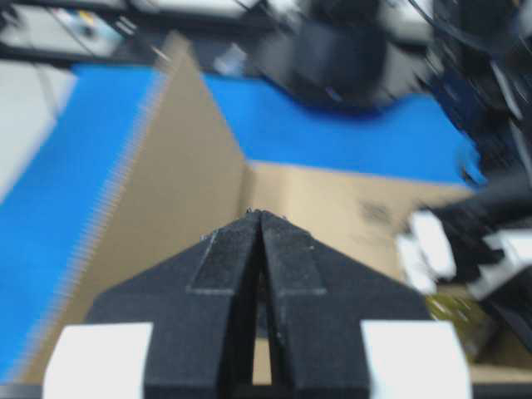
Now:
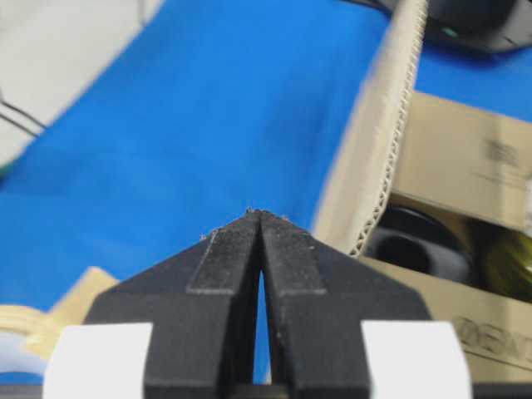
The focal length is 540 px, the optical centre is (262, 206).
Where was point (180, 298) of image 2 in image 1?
on the gripper
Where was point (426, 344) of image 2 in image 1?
on the gripper
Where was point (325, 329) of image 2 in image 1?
on the gripper
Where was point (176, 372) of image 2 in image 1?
on the gripper
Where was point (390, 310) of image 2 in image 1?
on the gripper
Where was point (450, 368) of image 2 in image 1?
on the gripper
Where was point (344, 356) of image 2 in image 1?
on the gripper
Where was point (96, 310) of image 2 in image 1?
on the gripper
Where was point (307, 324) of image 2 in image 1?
on the gripper
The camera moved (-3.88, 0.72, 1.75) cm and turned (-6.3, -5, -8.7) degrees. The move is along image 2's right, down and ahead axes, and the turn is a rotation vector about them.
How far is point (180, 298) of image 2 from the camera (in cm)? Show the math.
Same point in image 1: it moves with the camera, so can't triangulate
Depth by eye ≈ 9.5 cm
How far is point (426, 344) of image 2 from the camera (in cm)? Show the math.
Same point in image 1: it moves with the camera, so can't triangulate
Depth by eye ≈ 8.0 cm
